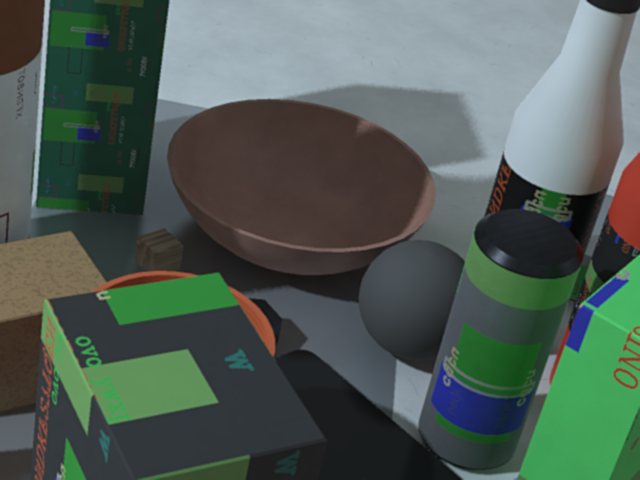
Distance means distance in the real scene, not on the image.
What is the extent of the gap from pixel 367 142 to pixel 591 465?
0.36 metres

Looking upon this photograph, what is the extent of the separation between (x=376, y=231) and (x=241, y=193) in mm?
90

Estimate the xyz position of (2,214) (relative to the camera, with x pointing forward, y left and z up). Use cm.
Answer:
(70.8, 16.1, 1.3)

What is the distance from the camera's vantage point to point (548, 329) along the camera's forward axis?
2.198 feet

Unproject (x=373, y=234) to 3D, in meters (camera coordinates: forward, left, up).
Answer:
(0.862, -0.033, 0.003)

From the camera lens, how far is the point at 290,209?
2.883 feet

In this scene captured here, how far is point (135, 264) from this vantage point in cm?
81.2

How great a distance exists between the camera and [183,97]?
976 millimetres

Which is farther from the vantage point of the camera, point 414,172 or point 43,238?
point 414,172

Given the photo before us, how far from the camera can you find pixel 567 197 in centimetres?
73.9

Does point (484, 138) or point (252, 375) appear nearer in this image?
point (252, 375)

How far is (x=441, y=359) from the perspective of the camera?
27.66 inches

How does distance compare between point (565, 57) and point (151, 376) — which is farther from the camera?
point (565, 57)

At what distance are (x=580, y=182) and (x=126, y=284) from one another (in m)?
0.25

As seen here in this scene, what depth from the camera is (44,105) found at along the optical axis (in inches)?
31.45

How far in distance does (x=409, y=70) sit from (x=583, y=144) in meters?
0.36

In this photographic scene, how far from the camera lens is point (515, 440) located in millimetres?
718

